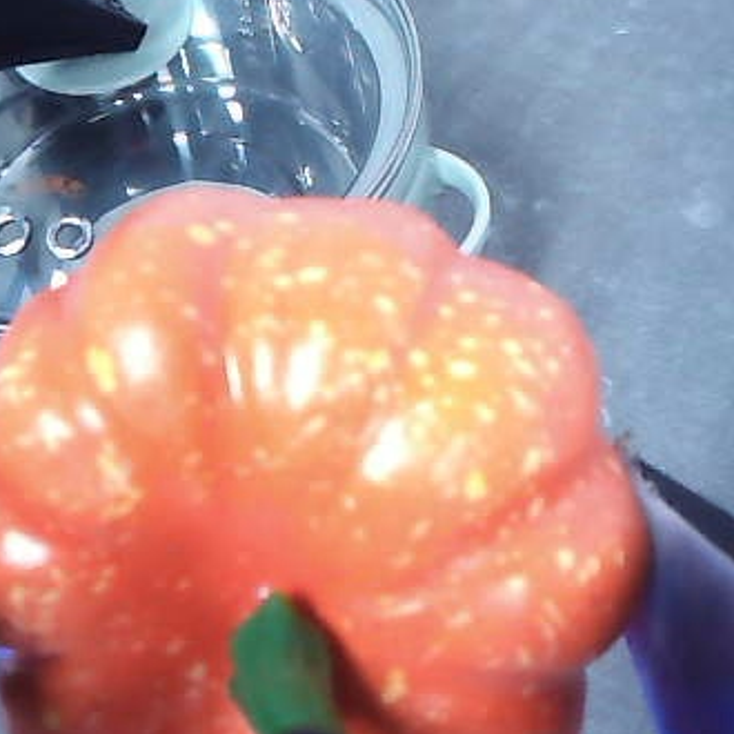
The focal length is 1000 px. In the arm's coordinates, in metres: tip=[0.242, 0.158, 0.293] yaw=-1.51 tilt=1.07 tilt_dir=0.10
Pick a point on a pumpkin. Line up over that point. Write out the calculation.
Pumpkin: at (296, 510)
Going straight down, the gripper lands at: (290, 475)
Offset right in the image ≈ 0.003 m
Offset up in the image ≈ -0.020 m
Image right, in the arm's axes = (cos(yaw), sin(yaw)) = (cos(-1.51), sin(-1.51)) = (0.061, -0.998)
Image up, in the arm's axes = (-sin(yaw), cos(yaw)) = (0.998, 0.061)
Move = offset right × image right + offset up × image up = 0.003 × (0.061, -0.998) + (-0.020) × (0.998, 0.061) = (-0.020, -0.004) m
New position = tip + move = (0.242, 0.158) + (-0.020, -0.004) = (0.222, 0.154) m
Distance to move = √((-0.020)² + (-0.004)²) = 0.02040 m
Lined up to begin with (within 0.02 m)? 0.02040 ≥ 0.02, so no
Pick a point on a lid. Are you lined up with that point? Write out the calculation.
Lid: at (232, 87)
Going straight down, the gripper lands at: (290, 475)
Offset right in the image ≈ -0.043 m
Offset up in the image ≈ 0.327 m
Image right, in the arm's axes = (cos(yaw), sin(yaw)) = (cos(-1.51), sin(-1.51)) = (0.061, -0.998)
Image up, in the arm's axes = (-sin(yaw), cos(yaw)) = (0.998, 0.061)
Move = offset right × image right + offset up × image up = -0.043 × (0.061, -0.998) + 0.327 × (0.998, 0.061) = (0.324, 0.063) m
New position = tip + move = (0.242, 0.158) + (0.324, 0.063) = (0.566, 0.221) m
Distance to move = √(0.324² + 0.063²) = 0.330 m
Lined up (within 0.02 m)? 0.330 ≥ 0.02, so no
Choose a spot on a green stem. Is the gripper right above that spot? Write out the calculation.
Green stem: at (279, 668)
Going straight down, the gripper lands at: (290, 475)
Offset right in the image ≈ 0.001 m
Offset up in the image ≈ -0.035 m
Image right, in the arm's axes = (cos(yaw), sin(yaw)) = (cos(-1.51), sin(-1.51)) = (0.061, -0.998)
Image up, in the arm's axes = (-sin(yaw), cos(yaw)) = (0.998, 0.061)
Move = offset right × image right + offset up × image up = 0.001 × (0.061, -0.998) + (-0.035) × (0.998, 0.061) = (-0.035, -0.003) m
New position = tip + move = (0.242, 0.158) + (-0.035, -0.003) = (0.207, 0.155) m
Distance to move = √((-0.035)² + (-0.003)²) = 0.035 m
Lined up (within 0.02 m)? 0.035 ≥ 0.02, so no
